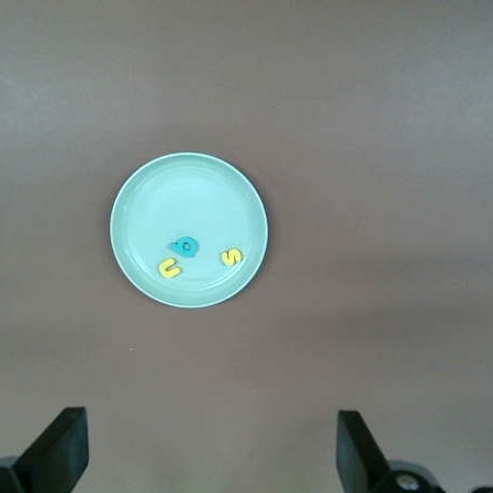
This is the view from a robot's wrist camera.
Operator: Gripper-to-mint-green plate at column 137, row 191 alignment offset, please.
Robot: That's 12.0 cm to the left and 10.9 cm up.
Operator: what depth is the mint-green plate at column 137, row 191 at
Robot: Depth: 53.6 cm.
